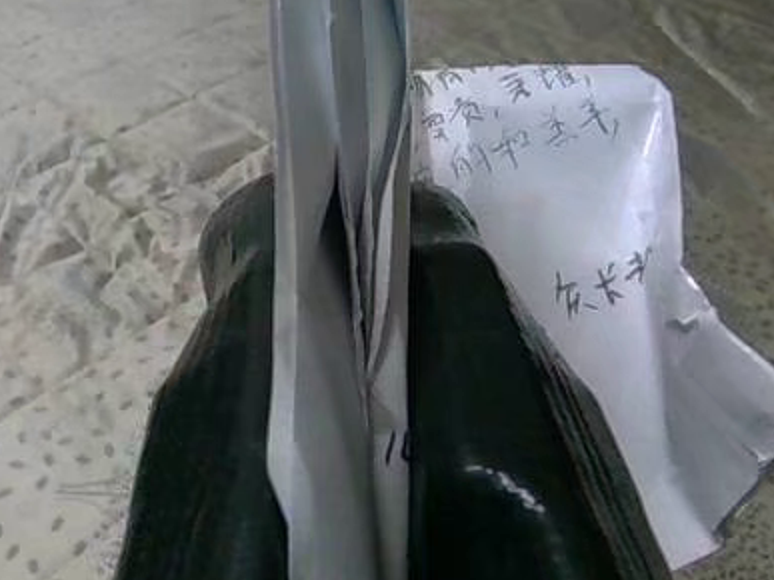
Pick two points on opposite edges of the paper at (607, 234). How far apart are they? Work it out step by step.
Real size ≈ 6.7 cm
Edge pixels: (499, 66), (761, 471)
Size in pixels = √((761 - 499)² + (471 - 66)²) = 482 px
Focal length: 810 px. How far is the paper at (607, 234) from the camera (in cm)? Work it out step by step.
Distance from the camera = focal length × real size / size in pixels = 810 × 6.7 / 482 = 11.3 cm
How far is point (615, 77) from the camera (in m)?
0.125
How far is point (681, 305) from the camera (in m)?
0.123
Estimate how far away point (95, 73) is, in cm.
78.2
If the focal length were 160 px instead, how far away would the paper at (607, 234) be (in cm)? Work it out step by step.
Distance from the camera = focal length × real size / size in pixels = 160 × 6.7 / 482 = 2.2 cm
